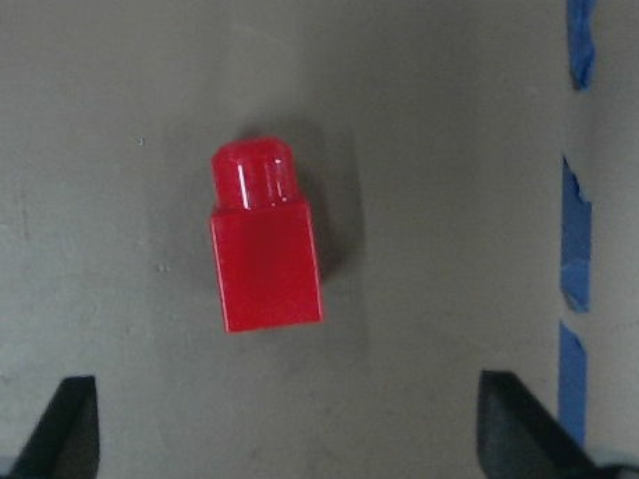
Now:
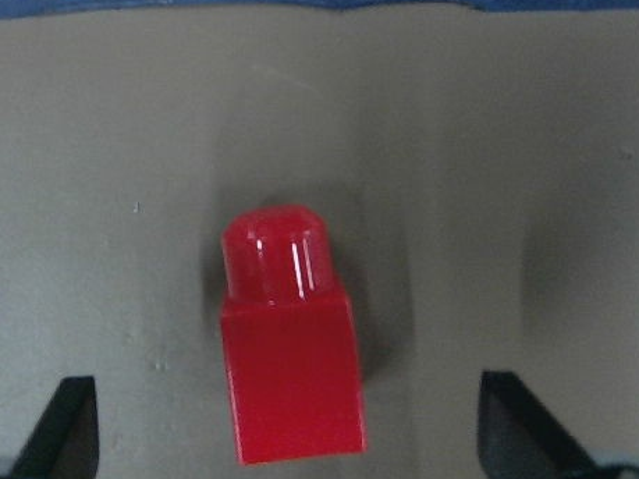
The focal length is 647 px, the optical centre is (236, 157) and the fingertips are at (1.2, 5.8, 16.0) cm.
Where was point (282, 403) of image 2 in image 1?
[258, 285]
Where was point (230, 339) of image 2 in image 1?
[218, 238]
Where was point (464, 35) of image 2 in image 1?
out of view
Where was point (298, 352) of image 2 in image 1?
[270, 247]
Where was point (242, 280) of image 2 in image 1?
[227, 195]
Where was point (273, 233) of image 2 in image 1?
[250, 158]
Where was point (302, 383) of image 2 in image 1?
[274, 270]
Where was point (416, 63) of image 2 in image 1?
[365, 21]
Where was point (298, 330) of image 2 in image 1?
[270, 230]
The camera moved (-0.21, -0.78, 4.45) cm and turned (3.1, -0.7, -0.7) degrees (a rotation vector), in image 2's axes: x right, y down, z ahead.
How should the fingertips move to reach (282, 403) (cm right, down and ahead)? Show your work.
Match in image 1: (258, 285)
Lens distortion: small
With the camera's turn undone = (258, 285) rotated by (-3.1, 0.7, 0.7) degrees = (264, 322)
Parallax in y = 322 - 403 = -81 px
Pixels from centre = 322 - 157 = 165 px
Depth = (focal length * move down - pixels from centre * move ahead) / parallax = (647 * (-0.78) - 165 * 4.45) / (-81) = (-504.66 - 734.25) / (-81) = -1238.91 / (-81) = 15.3 cm
Right of the camera = (x - centre x) * depth / focal length = (282 - 236) * 15.3 / 647 = 1.1 cm
Down from the camera = (y - centre y) * depth / focal length = (403 - 157) * 15.3 / 647 = 5.8 cm
Offset = (right, down, depth) - fingertips = (1.1, 5.8, 15.3) - (1.2, 5.8, 16.0) = (-0.1, 0.0, -0.7) cm
Is that point where the fingertips would close? yes
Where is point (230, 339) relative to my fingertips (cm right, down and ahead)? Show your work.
Match in image 1: (218, 238)
Lens distortion: small
With the camera's turn undone = (218, 238) rotated by (-3.1, 0.7, 0.7) degrees = (225, 274)
Parallax in y = 274 - 339 = -65 px
Pixels from centre = 274 - 157 = 117 px
Depth = (focal length * move down - pixels from centre * move ahead) / parallax = (647 * (-0.78) - 117 * 4.45) / (-65) = (-504.66 - 520.65) / (-65) = -1025.31 / (-65) = 15.8 cm
Right of the camera = (x - centre x) * depth / focal length = (230 - 236) * 15.8 / 647 = -0.1 cm
Down from the camera = (y - centre y) * depth / focal length = (339 - 157) * 15.8 / 647 = 4.4 cm
Offset = (right, down, depth) - fingertips = (-0.1, 4.4, 15.8) - (1.2, 5.8, 16.0) = (-1.3, -1.4, -0.2) cm
Is that point where the fingertips would close? maybe
